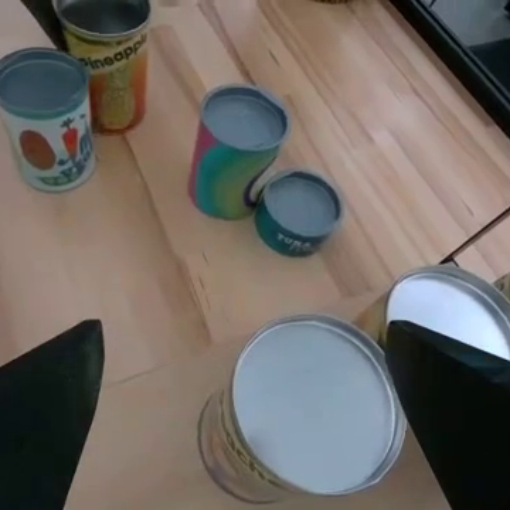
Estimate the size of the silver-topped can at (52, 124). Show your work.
Real size ≈ 10.1 cm
Edge pixels: (28, 49), (73, 186)
Size in pixels = √((73 − 28)² + (186 − 49)²) = 144 px
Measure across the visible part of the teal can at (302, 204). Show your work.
Real size ≈ 7.2 cm
Edge pixels: (265, 242), (326, 181)
Size in pixels = √((326 − 265)² + (242 − 181)²) = 86 px
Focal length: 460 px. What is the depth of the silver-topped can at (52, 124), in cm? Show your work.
Distance = focal length × real size ÷ size in pixels = 460 × 10.1 ÷ 144 = 32.3 cm
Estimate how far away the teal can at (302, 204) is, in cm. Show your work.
Distance = focal length × real size ÷ size in pixels = 460 × 7.2 ÷ 86 = 38.5 cm
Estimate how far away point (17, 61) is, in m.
0.317
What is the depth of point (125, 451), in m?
0.242
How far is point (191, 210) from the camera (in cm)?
37.8
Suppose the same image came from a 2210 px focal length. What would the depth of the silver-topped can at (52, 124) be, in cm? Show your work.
Distance = focal length × real size ÷ size in pixels = 2210 × 10.1 ÷ 144 = 155.0 cm
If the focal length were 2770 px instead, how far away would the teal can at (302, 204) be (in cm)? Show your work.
Distance = focal length × real size ÷ size in pixels = 2770 × 7.2 ÷ 86 = 231.9 cm
